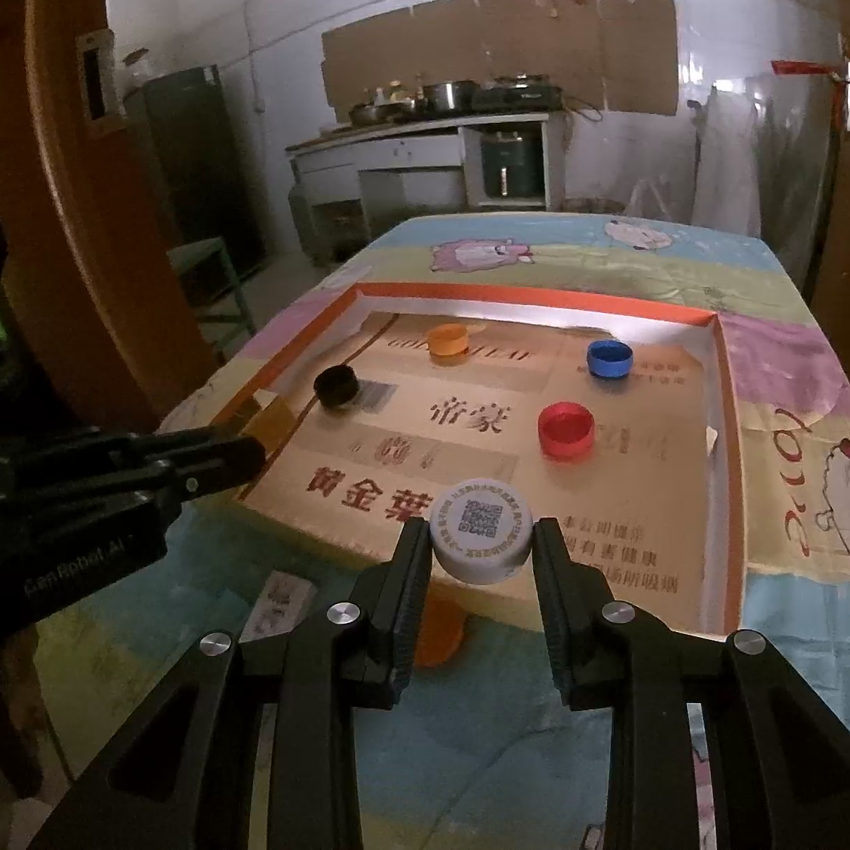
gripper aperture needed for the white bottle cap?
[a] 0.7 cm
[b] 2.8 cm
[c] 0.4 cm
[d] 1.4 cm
b
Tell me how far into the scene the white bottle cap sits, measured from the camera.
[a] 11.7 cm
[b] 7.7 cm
a
